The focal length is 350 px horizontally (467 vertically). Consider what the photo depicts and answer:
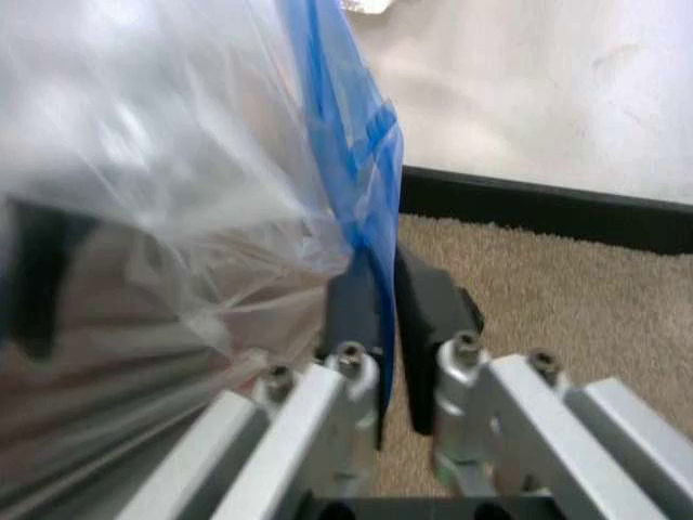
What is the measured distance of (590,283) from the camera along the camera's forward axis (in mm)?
367

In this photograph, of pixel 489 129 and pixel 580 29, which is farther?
pixel 489 129

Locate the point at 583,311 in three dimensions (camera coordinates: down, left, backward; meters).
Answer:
(0.035, -0.238, -0.345)

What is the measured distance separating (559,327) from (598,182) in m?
0.132

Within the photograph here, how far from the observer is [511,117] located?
342mm

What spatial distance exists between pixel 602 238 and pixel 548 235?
5.8cm

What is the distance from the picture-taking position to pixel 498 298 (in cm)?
35.5

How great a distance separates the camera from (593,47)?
29.7 centimetres

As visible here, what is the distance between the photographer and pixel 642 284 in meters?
0.364

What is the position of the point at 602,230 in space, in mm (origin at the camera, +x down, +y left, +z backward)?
(-28, -290, -389)

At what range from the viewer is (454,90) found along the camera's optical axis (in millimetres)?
337

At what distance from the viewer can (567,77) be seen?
313 mm

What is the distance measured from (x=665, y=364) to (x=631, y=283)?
0.254 feet

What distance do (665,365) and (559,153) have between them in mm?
173

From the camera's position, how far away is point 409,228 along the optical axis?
41.2 centimetres

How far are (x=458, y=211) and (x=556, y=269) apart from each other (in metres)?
0.113

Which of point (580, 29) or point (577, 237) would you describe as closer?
point (580, 29)

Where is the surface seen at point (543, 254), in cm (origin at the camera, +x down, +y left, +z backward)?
(-0.8, -22.2, -38.9)

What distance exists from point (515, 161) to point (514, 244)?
0.071 metres

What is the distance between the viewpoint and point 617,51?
296mm

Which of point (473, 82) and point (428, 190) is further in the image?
point (428, 190)
